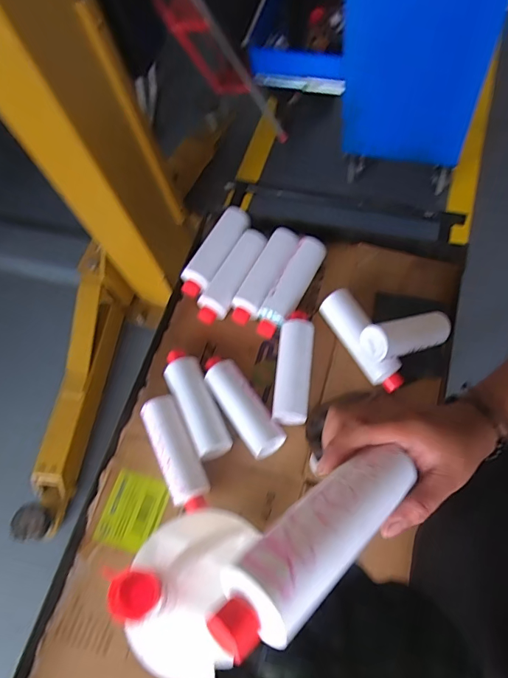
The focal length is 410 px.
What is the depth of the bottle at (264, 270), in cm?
67.9
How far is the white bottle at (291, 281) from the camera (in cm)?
67.4
